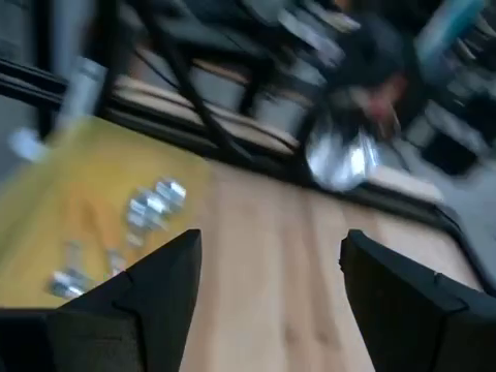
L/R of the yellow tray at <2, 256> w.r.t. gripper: Left.
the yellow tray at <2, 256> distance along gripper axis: 204 mm.
